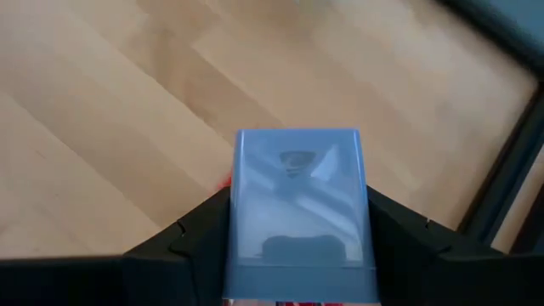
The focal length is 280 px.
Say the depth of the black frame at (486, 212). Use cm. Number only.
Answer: 26.1
